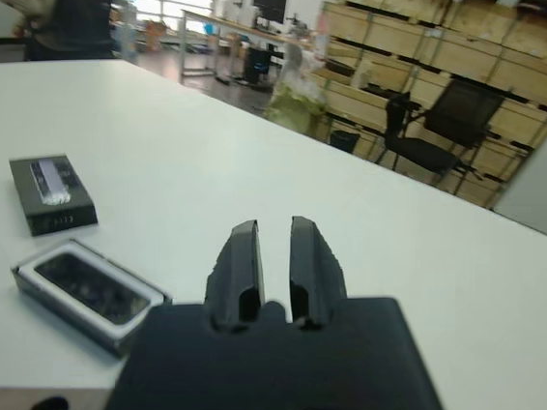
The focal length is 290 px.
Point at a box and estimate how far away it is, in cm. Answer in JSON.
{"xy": [29, 275], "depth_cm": 20.0}
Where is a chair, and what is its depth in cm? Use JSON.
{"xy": [444, 124], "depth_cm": 205.2}
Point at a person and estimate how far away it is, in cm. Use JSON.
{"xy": [66, 18], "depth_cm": 160.5}
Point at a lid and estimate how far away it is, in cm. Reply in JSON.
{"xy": [51, 192], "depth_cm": 26.9}
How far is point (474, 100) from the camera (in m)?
1.920
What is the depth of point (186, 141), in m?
0.490
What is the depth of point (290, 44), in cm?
238.9
